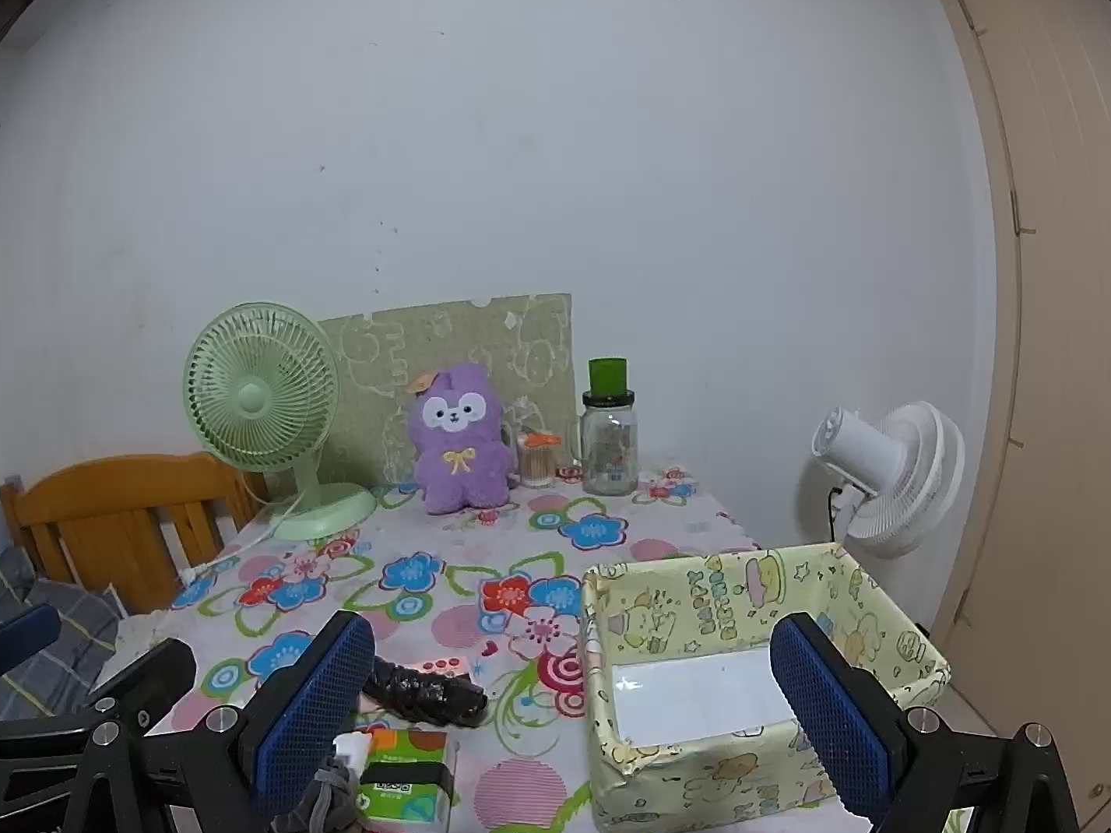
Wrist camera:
If objects are stored in an array ordered by image column, with index 0 at the left, which gets index 0: the white fan at pixel (887, 476) or the purple plush toy? the purple plush toy
To set a block down between the purple plush toy and the green desk fan at pixel (264, 402) in the image, which side of the purple plush toy should it go on, right or left? left
If a robot asked for the item further left, in the camera's view, chose wrongly, which did it take, the white fan at pixel (887, 476) or the green tissue pack? the white fan
If a horizontal line swept up the image from its bottom edge, which would it touch first, the green tissue pack or the purple plush toy? the green tissue pack
